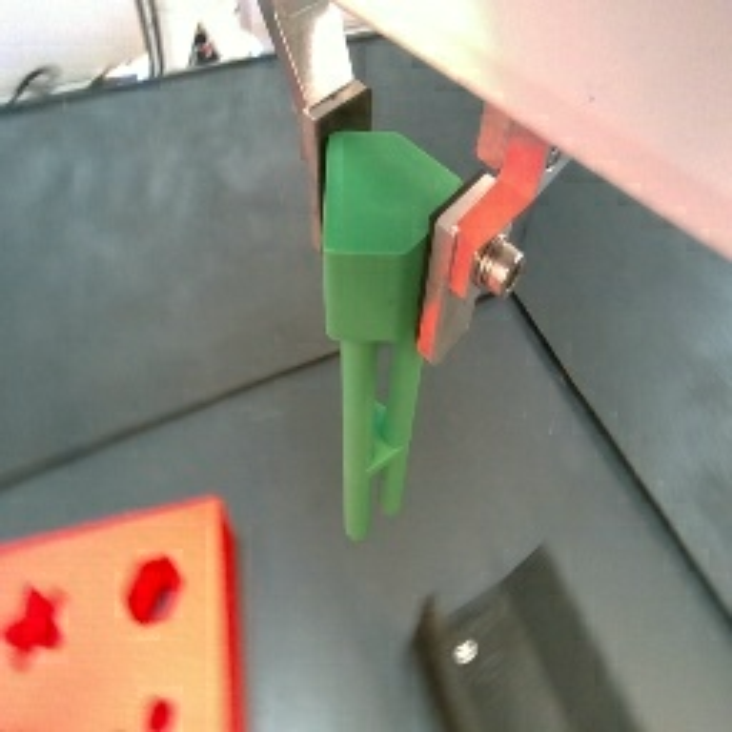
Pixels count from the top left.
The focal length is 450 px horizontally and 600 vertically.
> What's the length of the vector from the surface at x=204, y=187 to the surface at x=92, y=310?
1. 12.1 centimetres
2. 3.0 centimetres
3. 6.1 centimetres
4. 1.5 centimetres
1
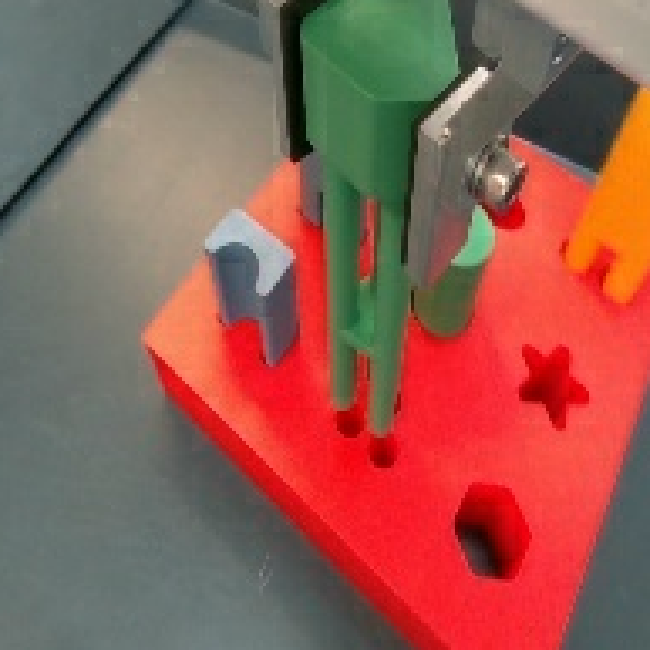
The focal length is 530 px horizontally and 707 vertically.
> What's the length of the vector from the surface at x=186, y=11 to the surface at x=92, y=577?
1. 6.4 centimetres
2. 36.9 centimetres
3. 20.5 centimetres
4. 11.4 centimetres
2
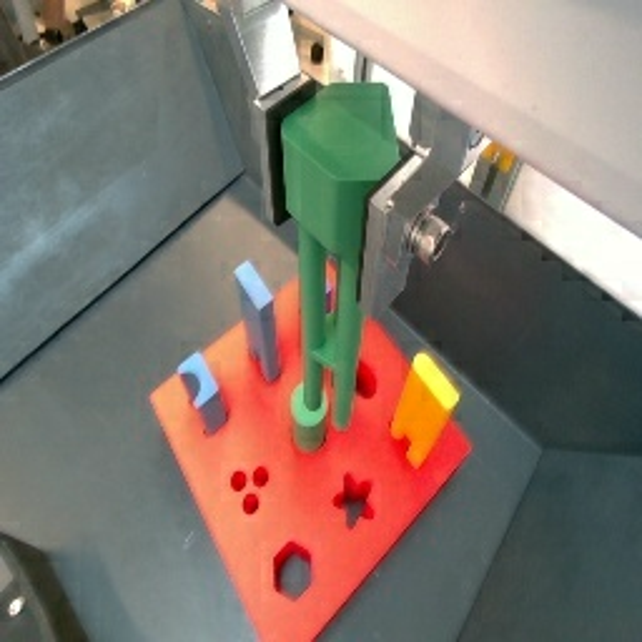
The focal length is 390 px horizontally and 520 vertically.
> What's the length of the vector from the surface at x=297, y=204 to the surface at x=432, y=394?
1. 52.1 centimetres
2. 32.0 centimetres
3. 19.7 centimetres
3
